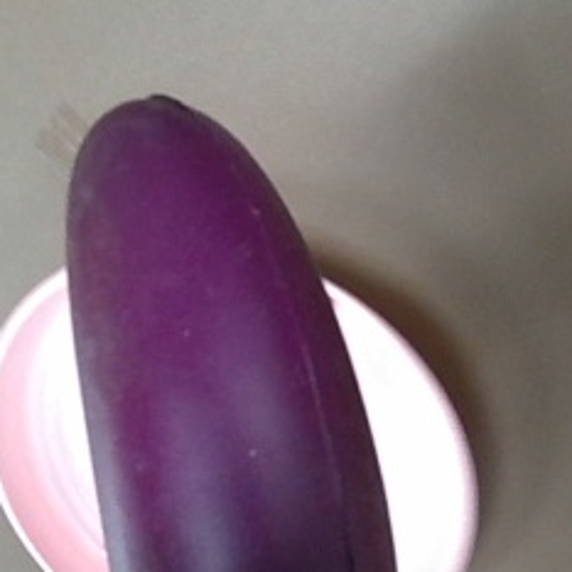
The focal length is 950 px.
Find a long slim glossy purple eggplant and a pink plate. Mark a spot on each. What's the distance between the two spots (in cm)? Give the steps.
Long slim glossy purple eggplant: pixel (249, 548), depth ≈ 11.0 cm
Pink plate: pixel (30, 413), depth ≈ 39.1 cm
Gap across the image ≈ 11.6 cm
Depth gap = 39.1 - 11.0 = 28.1 cm
Straight-line distance = sqrt(gap across the image^2 + depth gap^2) = sqrt(11.6^2 + 28.1^2) = 30.4 cm
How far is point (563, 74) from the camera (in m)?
0.299
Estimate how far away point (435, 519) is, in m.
0.360
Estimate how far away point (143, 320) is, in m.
0.114
